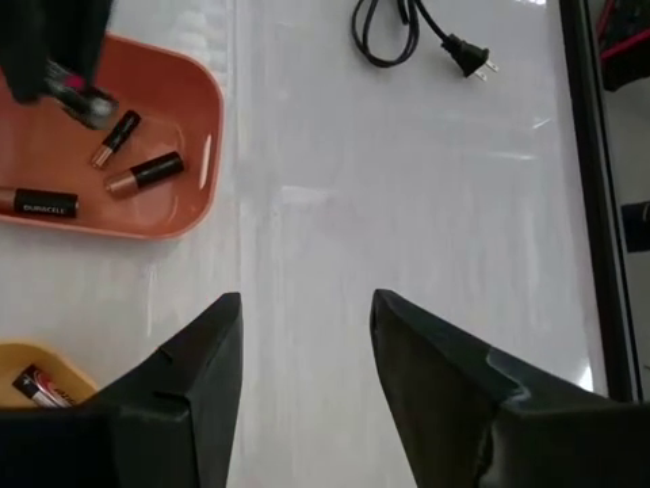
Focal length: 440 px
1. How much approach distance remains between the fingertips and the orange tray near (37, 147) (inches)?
Estimated 6.6 inches.
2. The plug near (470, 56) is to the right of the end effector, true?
yes
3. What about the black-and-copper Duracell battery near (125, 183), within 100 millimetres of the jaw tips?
no
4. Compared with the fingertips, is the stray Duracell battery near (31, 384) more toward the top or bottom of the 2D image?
The stray Duracell battery near (31, 384) is closer to the bottom edge than the fingertips.
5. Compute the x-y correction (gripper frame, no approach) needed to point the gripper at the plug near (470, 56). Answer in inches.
It's 6.2 inches to the right and 2.9 inches up in the gripper's frame.
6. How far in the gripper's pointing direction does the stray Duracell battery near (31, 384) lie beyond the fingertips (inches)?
Estimated 3.3 inches.
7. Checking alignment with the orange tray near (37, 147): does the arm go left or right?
It's left for the orange tray near (37, 147).
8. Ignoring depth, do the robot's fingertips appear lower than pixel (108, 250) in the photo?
Yes.
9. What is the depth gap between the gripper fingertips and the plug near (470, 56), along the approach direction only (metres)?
Roughly 0.304 metres ahead of the tips.
